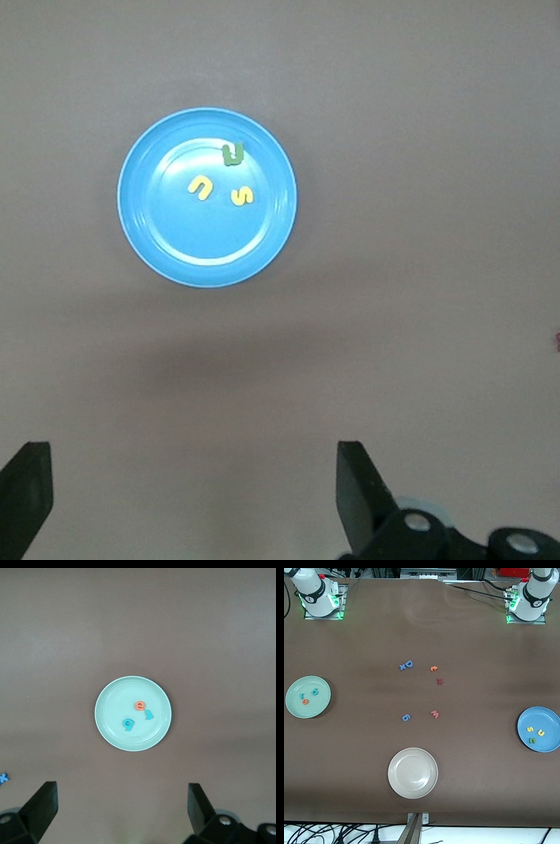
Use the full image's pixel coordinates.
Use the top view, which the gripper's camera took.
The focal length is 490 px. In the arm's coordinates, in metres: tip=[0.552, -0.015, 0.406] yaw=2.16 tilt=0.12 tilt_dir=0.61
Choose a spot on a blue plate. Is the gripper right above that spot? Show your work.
Blue plate: at (186, 245)
Going straight down, the gripper lands at: (216, 252)
Offset right in the image ≈ -0.034 m
Offset up in the image ≈ 0.008 m
Image right, in the arm's axes = (cos(yaw), sin(yaw)) = (cos(2.16), sin(2.16)) = (-0.556, 0.831)
Image up, in the arm's axes = (-sin(yaw), cos(yaw)) = (-0.831, -0.556)
Move = offset right · image right + offset up · image up = -0.034 · (-0.556, 0.831) + 0.008 · (-0.831, -0.556) = (0.012, -0.033) m
New position = tip + move = (0.552, -0.015) + (0.012, -0.033) = (0.564, -0.048) m
Length of the move = √(0.012² + (-0.033)²) = 0.035 m
Lined up (within 0.02 m)? 0.035 ≥ 0.02, so no
